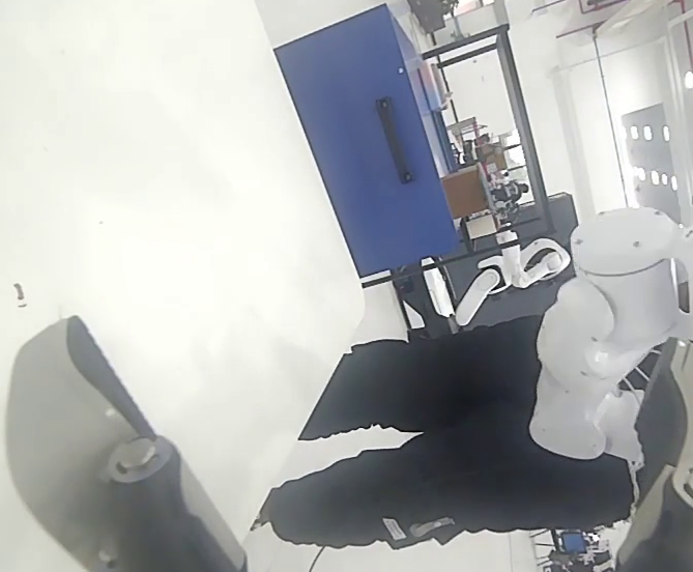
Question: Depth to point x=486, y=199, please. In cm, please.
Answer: About 92.9 centimeters

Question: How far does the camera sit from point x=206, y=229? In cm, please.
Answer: About 43.1 centimeters

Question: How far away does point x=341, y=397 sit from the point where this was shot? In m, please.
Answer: About 1.048 meters

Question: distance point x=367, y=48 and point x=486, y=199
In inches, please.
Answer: About 13.2 inches

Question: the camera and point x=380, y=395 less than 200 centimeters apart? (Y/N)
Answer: Y

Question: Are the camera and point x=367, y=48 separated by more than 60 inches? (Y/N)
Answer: N

